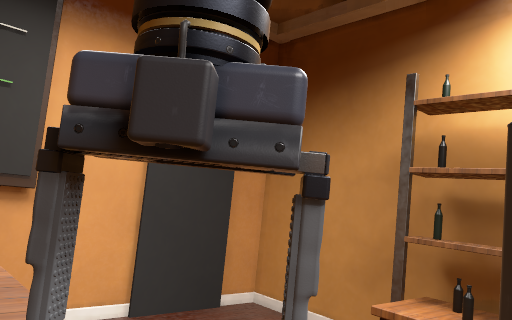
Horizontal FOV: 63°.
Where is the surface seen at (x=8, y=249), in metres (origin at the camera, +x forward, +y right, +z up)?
(3.155, -1.854, -0.671)

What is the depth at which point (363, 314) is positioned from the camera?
3735mm

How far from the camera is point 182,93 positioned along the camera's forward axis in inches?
6.65

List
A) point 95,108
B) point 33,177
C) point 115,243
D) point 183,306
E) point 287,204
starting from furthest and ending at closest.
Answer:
point 287,204
point 183,306
point 115,243
point 33,177
point 95,108

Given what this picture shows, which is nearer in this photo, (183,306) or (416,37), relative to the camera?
(416,37)

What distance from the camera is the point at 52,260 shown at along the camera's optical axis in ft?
0.66

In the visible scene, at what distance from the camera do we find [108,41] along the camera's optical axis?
12.033 feet

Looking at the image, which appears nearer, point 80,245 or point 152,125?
point 152,125

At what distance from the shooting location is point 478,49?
10.873ft

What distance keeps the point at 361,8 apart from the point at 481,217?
7.016ft

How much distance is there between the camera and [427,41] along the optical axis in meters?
3.65

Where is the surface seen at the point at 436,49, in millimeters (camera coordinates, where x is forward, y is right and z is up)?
(3574, 1532, 938)

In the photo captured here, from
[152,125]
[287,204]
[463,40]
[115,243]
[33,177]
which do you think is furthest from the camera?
[287,204]

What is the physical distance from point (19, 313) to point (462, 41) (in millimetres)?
3623

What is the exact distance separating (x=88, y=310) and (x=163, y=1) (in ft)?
12.52

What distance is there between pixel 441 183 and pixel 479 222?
41.1cm

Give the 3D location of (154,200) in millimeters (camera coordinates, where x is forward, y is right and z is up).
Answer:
(3856, -929, -371)

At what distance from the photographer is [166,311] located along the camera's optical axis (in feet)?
12.92

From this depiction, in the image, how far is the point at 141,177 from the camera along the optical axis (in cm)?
387.3

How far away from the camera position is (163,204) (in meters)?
3.92

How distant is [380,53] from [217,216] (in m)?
2.26

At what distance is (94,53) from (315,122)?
4.34m

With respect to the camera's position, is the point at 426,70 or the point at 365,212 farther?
the point at 365,212
